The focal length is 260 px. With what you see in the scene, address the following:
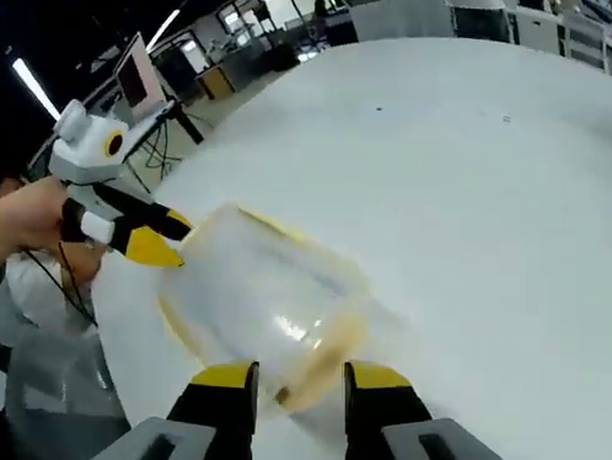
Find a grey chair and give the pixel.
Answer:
[51, 356]

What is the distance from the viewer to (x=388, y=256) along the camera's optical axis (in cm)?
21.9

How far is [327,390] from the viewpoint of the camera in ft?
0.541

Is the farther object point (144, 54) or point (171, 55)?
point (171, 55)

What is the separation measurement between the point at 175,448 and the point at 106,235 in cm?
18.3

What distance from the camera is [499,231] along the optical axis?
18.5cm

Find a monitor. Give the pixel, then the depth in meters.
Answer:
[141,73], 0.527 meters

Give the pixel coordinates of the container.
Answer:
(266,299)

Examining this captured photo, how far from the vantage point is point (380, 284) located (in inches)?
8.08

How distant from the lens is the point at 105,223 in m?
0.163

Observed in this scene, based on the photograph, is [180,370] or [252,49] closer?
[180,370]

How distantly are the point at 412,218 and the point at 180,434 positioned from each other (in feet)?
0.783

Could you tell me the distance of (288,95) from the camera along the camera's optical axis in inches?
24.20

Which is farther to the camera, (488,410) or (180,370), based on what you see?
(180,370)

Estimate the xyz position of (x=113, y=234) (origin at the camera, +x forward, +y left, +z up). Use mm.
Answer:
(169, 154, -1)

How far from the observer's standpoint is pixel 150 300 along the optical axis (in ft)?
1.042

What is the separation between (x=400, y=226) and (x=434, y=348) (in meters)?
0.116

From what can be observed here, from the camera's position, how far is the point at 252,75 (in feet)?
13.175

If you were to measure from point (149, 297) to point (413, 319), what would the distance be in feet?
1.135

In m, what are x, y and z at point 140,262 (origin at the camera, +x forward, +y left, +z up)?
(0.175, 0.130, -0.024)
